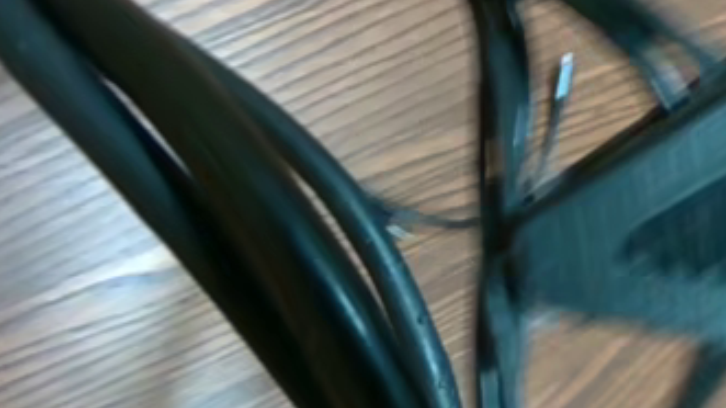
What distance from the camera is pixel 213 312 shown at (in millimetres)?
347

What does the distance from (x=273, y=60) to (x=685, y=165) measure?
0.300 meters

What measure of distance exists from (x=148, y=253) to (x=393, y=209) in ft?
0.403

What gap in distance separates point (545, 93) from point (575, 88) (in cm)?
2.5

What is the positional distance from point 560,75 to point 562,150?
4.8 centimetres

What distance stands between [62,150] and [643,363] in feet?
1.138

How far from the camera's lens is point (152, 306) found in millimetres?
338

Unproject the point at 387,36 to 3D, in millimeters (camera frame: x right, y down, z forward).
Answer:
(15, -91, 399)

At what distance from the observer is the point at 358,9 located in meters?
0.395

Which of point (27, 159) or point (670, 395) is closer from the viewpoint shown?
point (27, 159)

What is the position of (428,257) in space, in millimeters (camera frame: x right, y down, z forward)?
(37, 30, 390)

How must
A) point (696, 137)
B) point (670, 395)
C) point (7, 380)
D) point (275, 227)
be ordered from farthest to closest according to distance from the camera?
point (670, 395) → point (7, 380) → point (696, 137) → point (275, 227)

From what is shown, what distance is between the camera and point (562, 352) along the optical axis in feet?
1.352

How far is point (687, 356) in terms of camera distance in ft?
1.477

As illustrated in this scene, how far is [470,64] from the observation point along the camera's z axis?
1.363 feet

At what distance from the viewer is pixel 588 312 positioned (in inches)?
4.00

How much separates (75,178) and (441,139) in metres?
0.182

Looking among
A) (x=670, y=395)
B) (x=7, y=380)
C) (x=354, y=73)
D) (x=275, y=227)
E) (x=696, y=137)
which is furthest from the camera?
(x=670, y=395)

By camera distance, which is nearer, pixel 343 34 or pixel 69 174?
pixel 69 174

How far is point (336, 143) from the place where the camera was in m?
0.380

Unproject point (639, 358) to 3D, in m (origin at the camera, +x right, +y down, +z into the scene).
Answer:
(0.178, 0.100, 0.434)

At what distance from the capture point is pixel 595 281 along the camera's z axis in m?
0.101

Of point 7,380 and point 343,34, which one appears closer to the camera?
point 7,380
